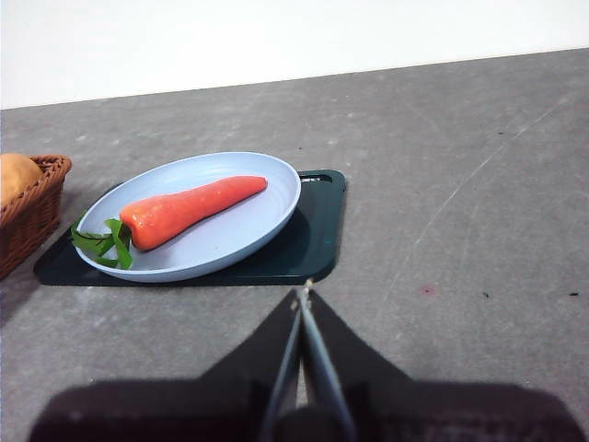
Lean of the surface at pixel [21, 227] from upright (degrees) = 26
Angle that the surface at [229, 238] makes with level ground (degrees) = 1
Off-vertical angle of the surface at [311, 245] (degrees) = 84
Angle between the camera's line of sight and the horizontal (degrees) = 34
